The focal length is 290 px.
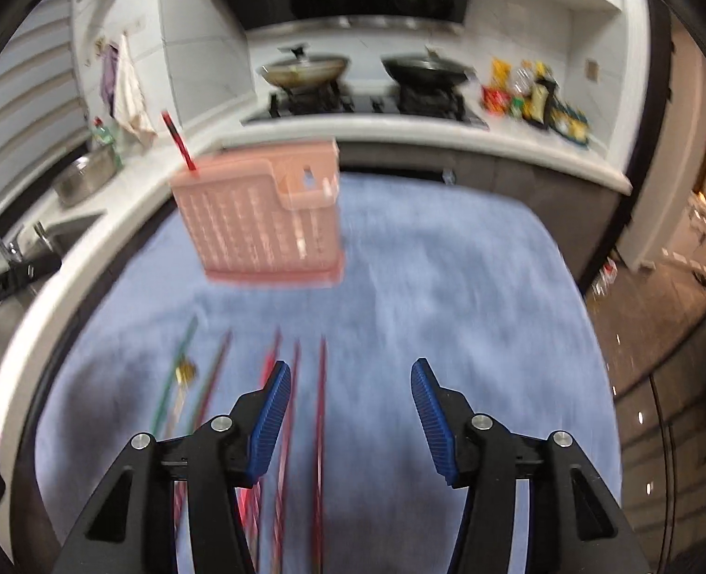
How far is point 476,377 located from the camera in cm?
23.3

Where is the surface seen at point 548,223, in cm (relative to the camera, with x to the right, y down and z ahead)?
(64.4, -21.4, 77.7)

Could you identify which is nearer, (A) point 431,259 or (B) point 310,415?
(B) point 310,415

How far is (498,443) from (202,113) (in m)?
1.101

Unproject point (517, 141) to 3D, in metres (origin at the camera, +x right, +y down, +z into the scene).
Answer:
(0.455, -0.408, 0.627)

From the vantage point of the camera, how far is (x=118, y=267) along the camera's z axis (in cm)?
41.7

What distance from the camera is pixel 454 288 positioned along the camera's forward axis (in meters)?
0.306

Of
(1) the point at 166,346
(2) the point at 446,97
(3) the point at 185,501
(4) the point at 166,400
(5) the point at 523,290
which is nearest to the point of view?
(3) the point at 185,501

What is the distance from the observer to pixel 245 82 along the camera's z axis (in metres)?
0.974

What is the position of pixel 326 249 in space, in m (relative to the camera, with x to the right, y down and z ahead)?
(-0.028, -0.040, 0.305)

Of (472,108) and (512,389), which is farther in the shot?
(472,108)

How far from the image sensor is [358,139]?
2.258ft

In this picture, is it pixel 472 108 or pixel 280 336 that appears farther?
pixel 472 108

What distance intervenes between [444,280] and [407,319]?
7.2 centimetres

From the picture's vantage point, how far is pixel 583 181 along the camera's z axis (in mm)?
633

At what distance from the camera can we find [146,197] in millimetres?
466

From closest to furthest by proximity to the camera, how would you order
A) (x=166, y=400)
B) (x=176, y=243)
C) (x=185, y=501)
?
(x=185, y=501), (x=166, y=400), (x=176, y=243)

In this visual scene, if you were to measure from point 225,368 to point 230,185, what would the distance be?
0.178 metres

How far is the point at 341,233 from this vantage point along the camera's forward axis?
394 mm

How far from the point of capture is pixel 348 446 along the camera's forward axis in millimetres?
203

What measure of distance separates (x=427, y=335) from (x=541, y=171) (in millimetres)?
726

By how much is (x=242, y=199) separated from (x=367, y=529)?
307 millimetres

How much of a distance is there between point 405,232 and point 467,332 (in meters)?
0.175
